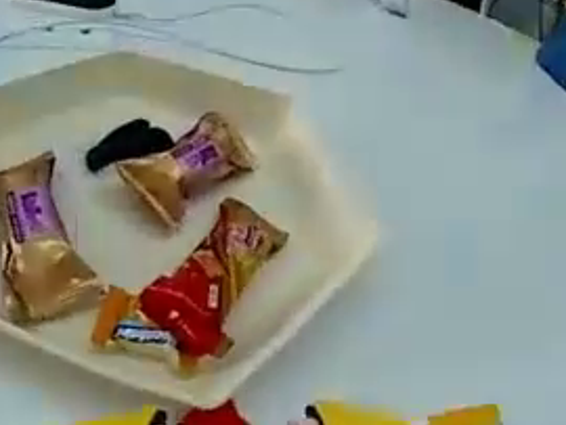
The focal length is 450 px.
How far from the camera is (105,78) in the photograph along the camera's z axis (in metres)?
0.248

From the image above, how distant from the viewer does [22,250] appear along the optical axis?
15.0 cm

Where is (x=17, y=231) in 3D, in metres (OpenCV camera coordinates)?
(-0.105, 0.008, 0.154)

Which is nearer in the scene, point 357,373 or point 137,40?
point 357,373

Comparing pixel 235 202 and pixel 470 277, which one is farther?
pixel 470 277

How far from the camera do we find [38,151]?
8.03 inches

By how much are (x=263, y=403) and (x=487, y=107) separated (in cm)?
45.6

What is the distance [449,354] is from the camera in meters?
0.208

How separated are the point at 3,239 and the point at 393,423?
0.154 m

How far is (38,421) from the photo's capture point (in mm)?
126

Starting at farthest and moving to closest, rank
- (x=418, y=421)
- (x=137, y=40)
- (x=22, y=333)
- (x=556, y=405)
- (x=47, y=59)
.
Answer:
1. (x=137, y=40)
2. (x=47, y=59)
3. (x=556, y=405)
4. (x=418, y=421)
5. (x=22, y=333)

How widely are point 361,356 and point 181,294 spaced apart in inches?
3.56

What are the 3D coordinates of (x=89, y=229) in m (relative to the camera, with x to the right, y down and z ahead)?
(-0.087, 0.008, 0.186)

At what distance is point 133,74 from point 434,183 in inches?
8.85

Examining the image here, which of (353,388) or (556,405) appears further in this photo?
(556,405)

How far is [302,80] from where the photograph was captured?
0.367 meters

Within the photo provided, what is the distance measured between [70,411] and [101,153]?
0.128m

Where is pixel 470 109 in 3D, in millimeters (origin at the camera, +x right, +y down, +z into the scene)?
(212, -111, 455)

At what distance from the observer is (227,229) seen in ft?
0.623

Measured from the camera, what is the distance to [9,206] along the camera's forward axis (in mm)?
159

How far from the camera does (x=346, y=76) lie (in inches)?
15.93

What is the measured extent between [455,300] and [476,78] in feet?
1.424

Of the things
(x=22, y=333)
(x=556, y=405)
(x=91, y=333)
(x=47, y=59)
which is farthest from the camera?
(x=47, y=59)
